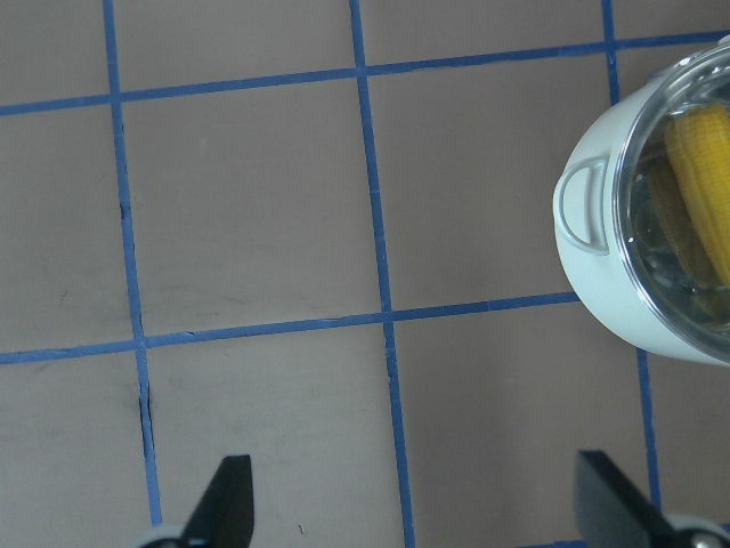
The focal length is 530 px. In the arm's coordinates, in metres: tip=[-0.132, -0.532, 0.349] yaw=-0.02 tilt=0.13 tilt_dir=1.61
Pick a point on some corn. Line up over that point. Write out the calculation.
Corn: at (696, 137)
Spot straight below the gripper: (384, 343)
Gap right in the picture ≈ 0.248 m
Gap up in the picture ≈ 0.171 m
Picture right, in the arm's axes = (cos(yaw), sin(yaw)) = (cos(-0.02), sin(-0.02)) = (1.000, -0.020)
Picture up, in the arm's axes = (-sin(yaw), cos(yaw)) = (0.020, 1.000)
Move = gap right × picture right + gap up × picture up = 0.248 × (1.000, -0.020) + 0.171 × (0.020, 1.000) = (0.251, 0.166) m
Target = tip + move = (-0.132, -0.532) + (0.251, 0.166) = (0.119, -0.366) m
Length of the move = √(0.251² + 0.166²) = 0.301 m
Lined up to begin with (within 0.02 m)? 0.301 ≥ 0.02, so no
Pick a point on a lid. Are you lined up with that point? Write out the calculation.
Lid: at (670, 199)
Spot straight below the gripper: (384, 343)
Gap right in the picture ≈ 0.244 m
Gap up in the picture ≈ 0.127 m
Picture right, in the arm's axes = (cos(yaw), sin(yaw)) = (cos(-0.02), sin(-0.02)) = (1.000, -0.020)
Picture up, in the arm's axes = (-sin(yaw), cos(yaw)) = (0.020, 1.000)
Move = gap right × picture right + gap up × picture up = 0.244 × (1.000, -0.020) + 0.127 × (0.020, 1.000) = (0.247, 0.122) m
Target = tip + move = (-0.132, -0.532) + (0.247, 0.122) = (0.115, -0.410) m
Length of the move = √(0.247² + 0.122²) = 0.275 m
Lined up (within 0.02 m)? 0.275 ≥ 0.02, so no
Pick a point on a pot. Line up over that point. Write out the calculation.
Pot: at (642, 279)
Spot straight below the gripper: (384, 343)
Gap right in the picture ≈ 0.179 m
Gap up in the picture ≈ 0.059 m
Picture right, in the arm's axes = (cos(yaw), sin(yaw)) = (cos(-0.02), sin(-0.02)) = (1.000, -0.020)
Picture up, in the arm's axes = (-sin(yaw), cos(yaw)) = (0.020, 1.000)
Move = gap right × picture right + gap up × picture up = 0.179 × (1.000, -0.020) + 0.059 × (0.020, 1.000) = (0.180, 0.055) m
Target = tip + move = (-0.132, -0.532) + (0.180, 0.055) = (0.048, -0.477) m
Length of the move = √(0.180² + 0.055²) = 0.188 m
Lined up to begin with (within 0.02 m)? 0.188 ≥ 0.02, so no
